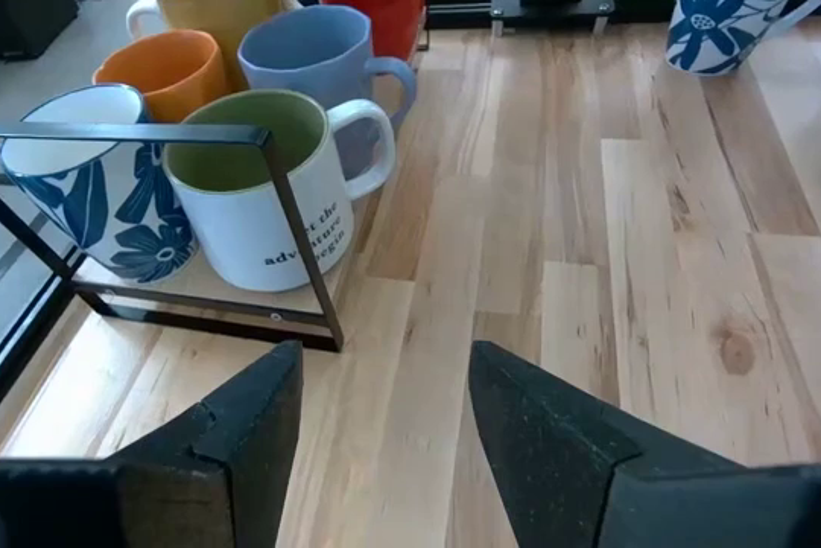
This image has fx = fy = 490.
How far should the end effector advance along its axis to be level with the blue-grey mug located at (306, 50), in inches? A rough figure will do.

11 inches or so.

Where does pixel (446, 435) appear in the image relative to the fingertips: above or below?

In the image, pixel (446, 435) is below the fingertips.

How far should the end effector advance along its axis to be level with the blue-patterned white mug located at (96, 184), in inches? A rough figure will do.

7 inches or so.

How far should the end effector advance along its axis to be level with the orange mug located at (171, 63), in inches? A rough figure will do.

12 inches or so.

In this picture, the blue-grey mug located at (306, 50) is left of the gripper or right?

Going by the photo, left.

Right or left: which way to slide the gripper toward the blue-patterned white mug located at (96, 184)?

I'm going with left.

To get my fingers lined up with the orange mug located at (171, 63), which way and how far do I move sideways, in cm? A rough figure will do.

My estimate is 14 centimetres to the left.

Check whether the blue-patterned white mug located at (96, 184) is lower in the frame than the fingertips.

No.

